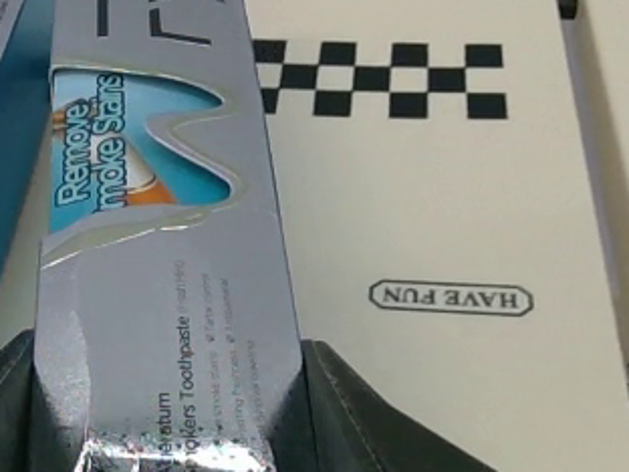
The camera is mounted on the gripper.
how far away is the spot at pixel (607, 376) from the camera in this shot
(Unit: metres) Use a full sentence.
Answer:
The range from the camera to the spot at pixel (607, 376) is 0.200m.
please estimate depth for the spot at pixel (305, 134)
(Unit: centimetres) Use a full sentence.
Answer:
The range from the camera to the spot at pixel (305, 134) is 25.5cm.
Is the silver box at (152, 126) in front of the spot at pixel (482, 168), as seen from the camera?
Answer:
yep
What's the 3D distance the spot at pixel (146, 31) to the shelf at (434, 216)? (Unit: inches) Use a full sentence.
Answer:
As the crow flies, the spot at pixel (146, 31) to the shelf at (434, 216) is 4.0in.
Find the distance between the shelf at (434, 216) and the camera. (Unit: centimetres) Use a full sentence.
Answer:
The camera sees the shelf at (434, 216) at a depth of 23.3cm.
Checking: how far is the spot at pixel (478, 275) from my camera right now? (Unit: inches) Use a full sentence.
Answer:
The spot at pixel (478, 275) has a depth from the camera of 8.6in.
